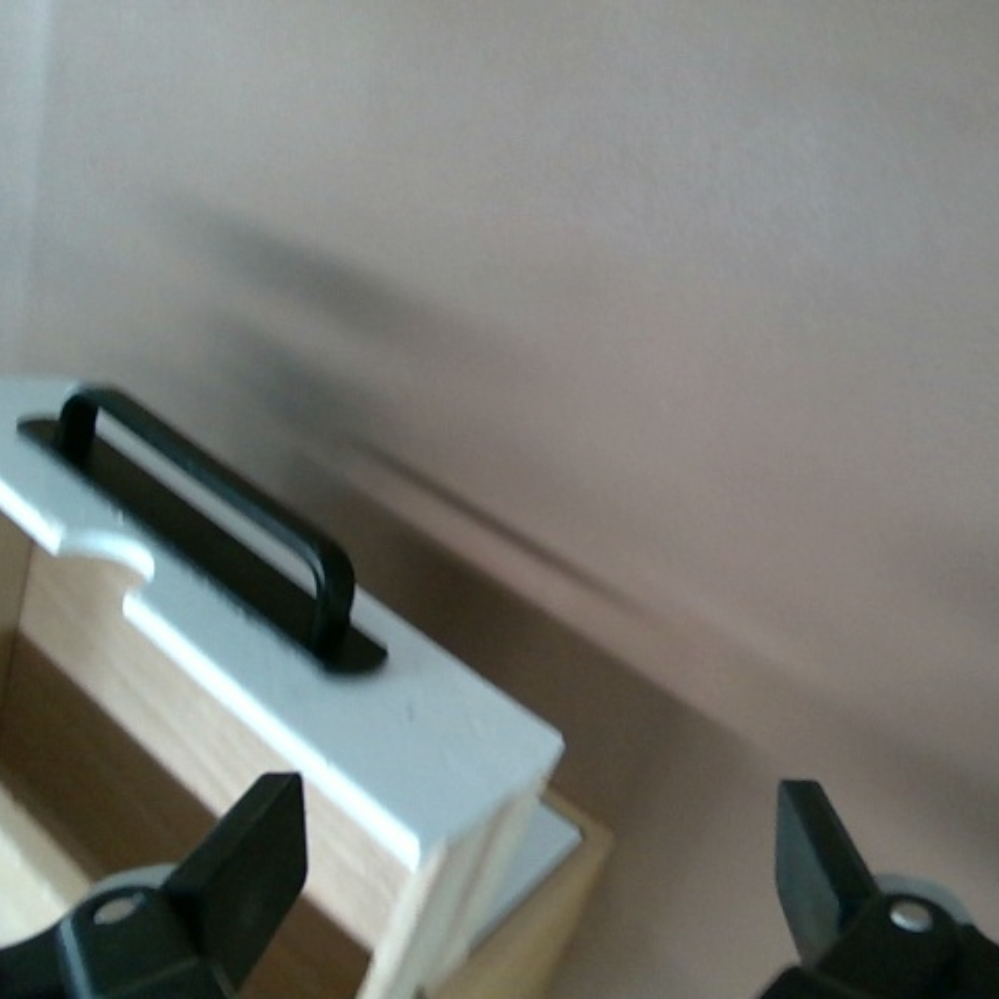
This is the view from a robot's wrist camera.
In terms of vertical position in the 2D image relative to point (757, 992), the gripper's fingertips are further up.
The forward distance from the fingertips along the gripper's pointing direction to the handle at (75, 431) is 18.1 cm.
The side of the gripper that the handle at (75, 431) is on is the left.
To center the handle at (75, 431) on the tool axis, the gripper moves 20.7 cm to the left and 6.9 cm up.
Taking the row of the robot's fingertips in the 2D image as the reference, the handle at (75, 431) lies above it.
